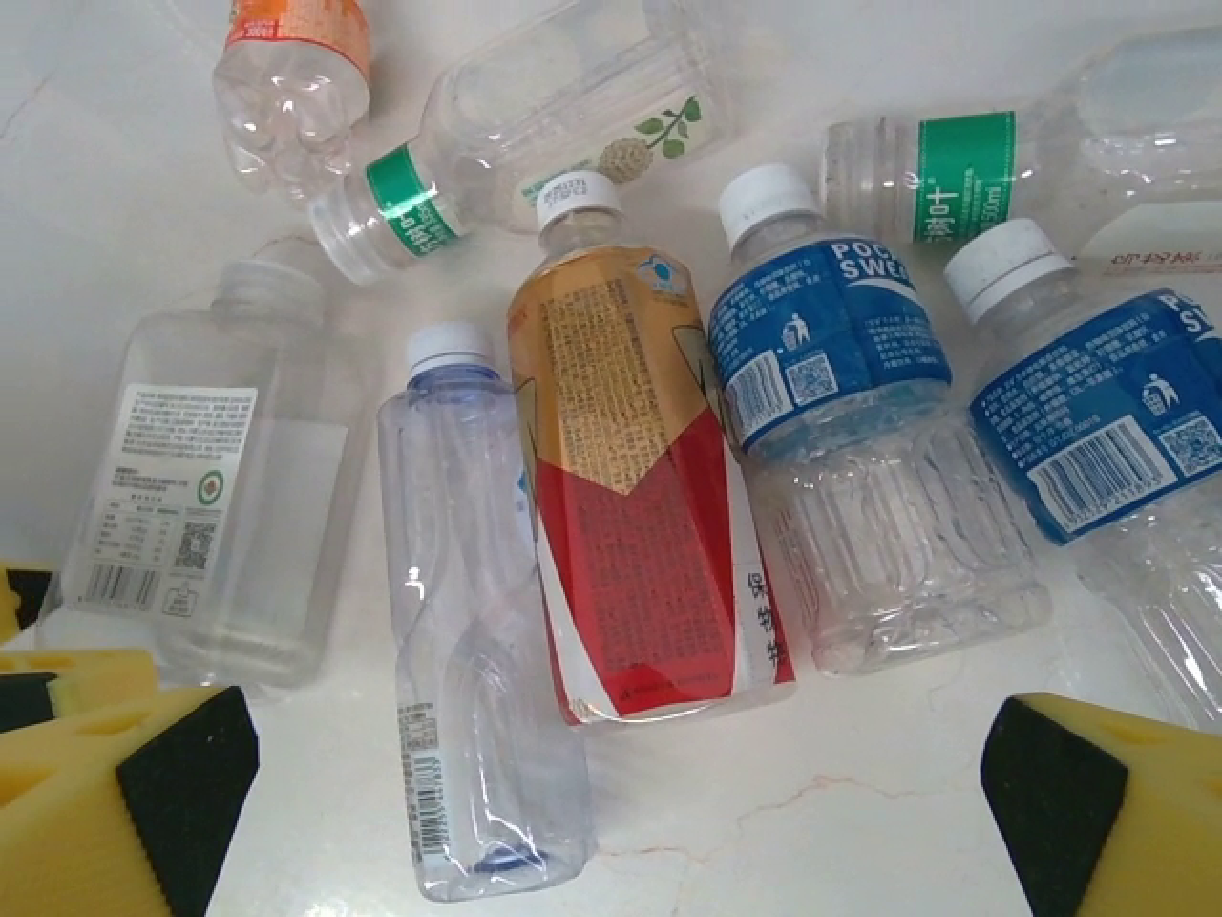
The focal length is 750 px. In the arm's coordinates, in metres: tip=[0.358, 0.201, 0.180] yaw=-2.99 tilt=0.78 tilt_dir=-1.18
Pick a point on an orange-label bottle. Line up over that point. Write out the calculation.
Orange-label bottle: pixel (663, 621)
Spot straight below the gripper: (707, 702)
Error right in the image ≈ -0.011 m
Error up in the image ≈ 0.019 m
Image right, in the arm's axes = (cos(yaw), sin(yaw)) = (cos(-2.99), sin(-2.99)) = (-0.989, -0.151)
Image up, in the arm's axes = (-sin(yaw), cos(yaw)) = (0.151, -0.989)
Move = error right × image right + error up × image up = -0.011 × (-0.989, -0.151) + 0.019 × (0.151, -0.989) = (0.014, -0.017) m
New position = tip + move = (0.358, 0.201) + (0.014, -0.017) = (0.372, 0.184) m
Distance to move = √(0.014² + (-0.017)²) = 0.022 m
Lined up before the move (within 0.02 m)? 0.022 ≥ 0.02, so no
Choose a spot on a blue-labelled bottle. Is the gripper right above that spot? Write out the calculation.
Blue-labelled bottle: pixel (892, 535)
Spot straight below the gripper: (707, 702)
Error right in the image ≈ 0.048 m
Error up in the image ≈ 0.041 m
Image right, in the arm's axes = (cos(yaw), sin(yaw)) = (cos(-2.99), sin(-2.99)) = (-0.989, -0.151)
Image up, in the arm's axes = (-sin(yaw), cos(yaw)) = (0.151, -0.989)
Move = error right × image right + error up × image up = 0.048 × (-0.989, -0.151) + 0.041 × (0.151, -0.989) = (-0.041, -0.048) m
New position = tip + move = (0.358, 0.201) + (-0.041, -0.048) = (0.317, 0.153) m
Distance to move = √((-0.041)² + (-0.048)²) = 0.063 m
Lined up (within 0.02 m)? 0.063 ≥ 0.02, so no
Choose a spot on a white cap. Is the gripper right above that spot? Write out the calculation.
White cap: pixel (1012, 256)
Spot straight below the gripper: (707, 702)
Error right in the image ≈ 0.089 m
Error up in the image ≈ 0.121 m
Image right, in the arm's axes = (cos(yaw), sin(yaw)) = (cos(-2.99), sin(-2.99)) = (-0.989, -0.151)
Image up, in the arm's axes = (-sin(yaw), cos(yaw)) = (0.151, -0.989)
Move = error right × image right + error up × image up = 0.089 × (-0.989, -0.151) + 0.121 × (0.151, -0.989) = (-0.070, -0.133) m
New position = tip + move = (0.358, 0.201) + (-0.070, -0.133) = (0.288, 0.068) m
Distance to move = √((-0.070)² + (-0.133)²) = 0.150 m
Lined up (within 0.02 m)? 0.150 ≥ 0.02, so no
